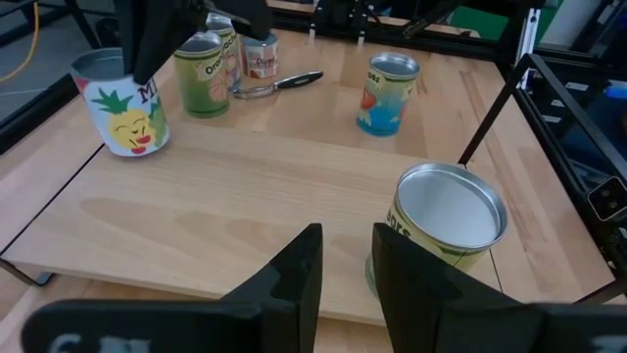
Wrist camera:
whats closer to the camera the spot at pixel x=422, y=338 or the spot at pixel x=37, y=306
the spot at pixel x=422, y=338
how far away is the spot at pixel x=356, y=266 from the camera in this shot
28.3 cm
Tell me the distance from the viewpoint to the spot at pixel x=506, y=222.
17.9 cm
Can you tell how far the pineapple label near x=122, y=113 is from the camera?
29.1 cm
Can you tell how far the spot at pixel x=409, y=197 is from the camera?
19.1 cm
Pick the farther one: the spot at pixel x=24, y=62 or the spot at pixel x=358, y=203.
the spot at pixel x=24, y=62
